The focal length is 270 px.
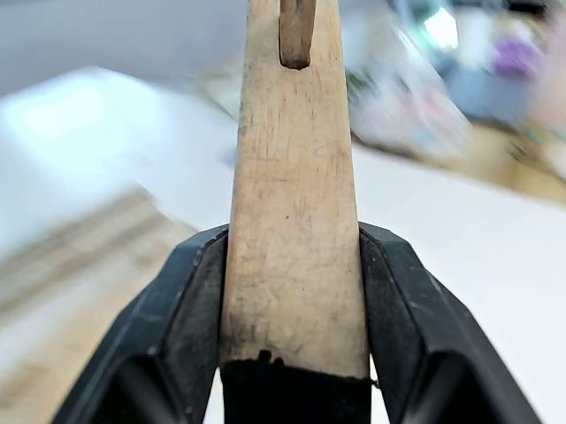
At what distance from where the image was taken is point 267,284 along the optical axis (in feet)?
0.251

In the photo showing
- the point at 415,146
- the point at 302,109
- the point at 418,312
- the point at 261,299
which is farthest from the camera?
the point at 415,146

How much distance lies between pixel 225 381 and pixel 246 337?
1.2 centimetres

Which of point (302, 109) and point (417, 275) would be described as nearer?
point (417, 275)

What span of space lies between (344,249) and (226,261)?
3.6 cm

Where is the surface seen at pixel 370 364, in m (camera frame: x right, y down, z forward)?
(0.022, 0.037, 0.071)

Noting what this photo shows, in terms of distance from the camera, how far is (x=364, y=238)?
81 mm

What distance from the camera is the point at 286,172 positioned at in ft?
0.295

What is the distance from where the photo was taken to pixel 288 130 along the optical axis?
96mm

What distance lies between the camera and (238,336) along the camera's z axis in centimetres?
7.2

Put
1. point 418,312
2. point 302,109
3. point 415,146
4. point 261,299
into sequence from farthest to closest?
point 415,146 > point 302,109 > point 261,299 > point 418,312

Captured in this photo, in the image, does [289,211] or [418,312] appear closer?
[418,312]

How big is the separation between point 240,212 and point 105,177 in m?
0.458

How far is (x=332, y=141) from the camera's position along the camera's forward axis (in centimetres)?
9.6

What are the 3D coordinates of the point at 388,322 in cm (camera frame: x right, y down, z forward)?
(2.3, 2.3, 6.2)

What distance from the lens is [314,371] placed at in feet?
0.227

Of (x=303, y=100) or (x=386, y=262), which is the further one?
(x=303, y=100)

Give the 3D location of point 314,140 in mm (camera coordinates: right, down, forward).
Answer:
(10, -30, 95)

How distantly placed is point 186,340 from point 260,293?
2.4 centimetres

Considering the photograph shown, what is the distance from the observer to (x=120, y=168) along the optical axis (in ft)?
1.492

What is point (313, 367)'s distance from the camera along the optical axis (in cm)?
7.0
